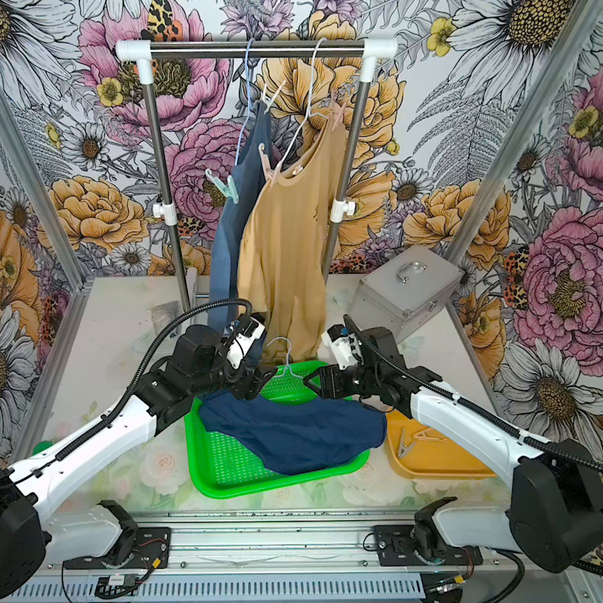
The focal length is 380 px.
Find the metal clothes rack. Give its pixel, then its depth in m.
(144, 52), 0.590 m
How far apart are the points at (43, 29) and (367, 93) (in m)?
0.65
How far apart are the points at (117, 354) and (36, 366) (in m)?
0.22
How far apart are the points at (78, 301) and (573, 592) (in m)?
1.37
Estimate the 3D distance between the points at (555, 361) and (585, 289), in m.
0.17
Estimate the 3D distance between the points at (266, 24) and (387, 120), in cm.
34.9
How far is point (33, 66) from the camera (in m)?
0.81
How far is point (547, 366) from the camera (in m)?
0.85
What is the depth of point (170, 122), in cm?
90.3
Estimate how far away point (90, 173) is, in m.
1.00
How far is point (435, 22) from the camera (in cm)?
76.3
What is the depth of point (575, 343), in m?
0.78
